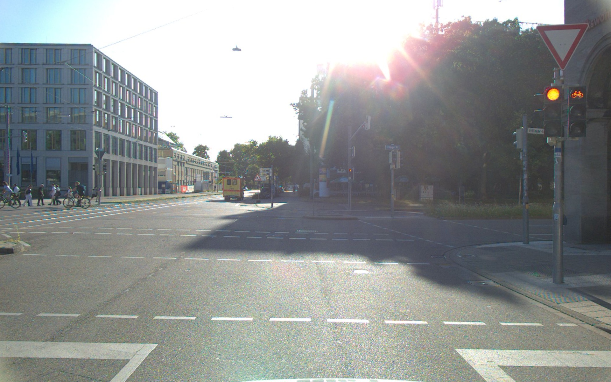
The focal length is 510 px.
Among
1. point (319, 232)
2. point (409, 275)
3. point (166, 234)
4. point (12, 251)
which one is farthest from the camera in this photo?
point (319, 232)

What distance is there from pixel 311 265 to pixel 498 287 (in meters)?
3.73

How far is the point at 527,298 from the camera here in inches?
307

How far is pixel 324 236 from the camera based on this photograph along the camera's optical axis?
55.5 feet

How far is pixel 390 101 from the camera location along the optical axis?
4666cm

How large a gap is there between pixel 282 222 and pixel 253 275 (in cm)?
1325

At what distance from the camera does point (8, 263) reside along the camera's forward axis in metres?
10.0

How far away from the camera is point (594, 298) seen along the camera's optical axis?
746 cm

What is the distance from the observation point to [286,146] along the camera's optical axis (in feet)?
254

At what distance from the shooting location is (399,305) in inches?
280

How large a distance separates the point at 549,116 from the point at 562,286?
2.67 m

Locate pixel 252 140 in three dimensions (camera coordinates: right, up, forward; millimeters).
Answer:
(-8896, 6967, 78727)

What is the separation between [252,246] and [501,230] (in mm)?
10159

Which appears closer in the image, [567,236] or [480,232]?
[567,236]

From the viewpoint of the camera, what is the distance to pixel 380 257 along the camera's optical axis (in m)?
12.1

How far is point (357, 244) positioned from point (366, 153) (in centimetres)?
2991

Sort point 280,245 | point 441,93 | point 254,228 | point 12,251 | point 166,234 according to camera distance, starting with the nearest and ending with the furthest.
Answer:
1. point 12,251
2. point 280,245
3. point 166,234
4. point 254,228
5. point 441,93

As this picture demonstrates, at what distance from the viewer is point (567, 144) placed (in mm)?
14526

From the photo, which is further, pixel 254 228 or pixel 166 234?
pixel 254 228

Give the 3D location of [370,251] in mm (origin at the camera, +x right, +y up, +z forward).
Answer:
(1578, -1576, 13489)

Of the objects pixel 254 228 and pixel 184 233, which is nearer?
pixel 184 233

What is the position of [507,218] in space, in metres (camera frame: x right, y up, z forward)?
(9.17, -1.37, 23.99)

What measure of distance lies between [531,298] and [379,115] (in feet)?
121
